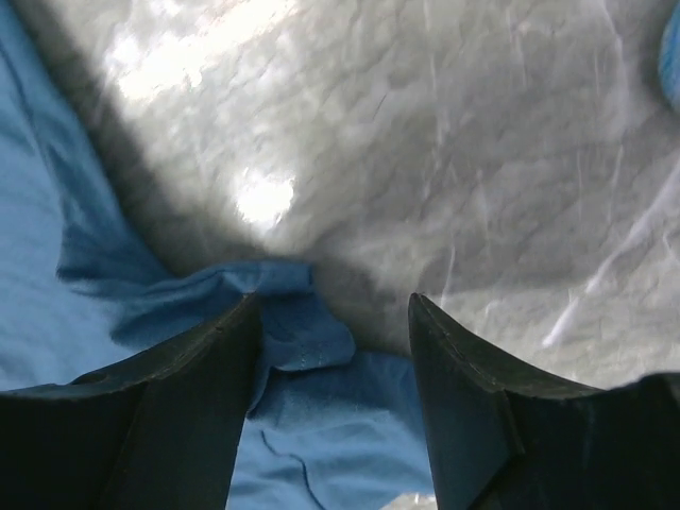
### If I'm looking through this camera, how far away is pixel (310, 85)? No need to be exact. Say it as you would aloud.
Five inches.

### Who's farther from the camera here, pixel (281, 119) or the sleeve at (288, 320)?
The sleeve at (288, 320).

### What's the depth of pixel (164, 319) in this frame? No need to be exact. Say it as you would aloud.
Six inches.

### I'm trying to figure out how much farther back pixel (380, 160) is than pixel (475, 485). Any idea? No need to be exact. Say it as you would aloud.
Two inches.

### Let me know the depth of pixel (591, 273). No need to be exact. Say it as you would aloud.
Five inches.

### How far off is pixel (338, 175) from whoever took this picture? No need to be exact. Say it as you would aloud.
Five inches.

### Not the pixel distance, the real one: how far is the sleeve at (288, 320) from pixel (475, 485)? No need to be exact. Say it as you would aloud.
Four inches.

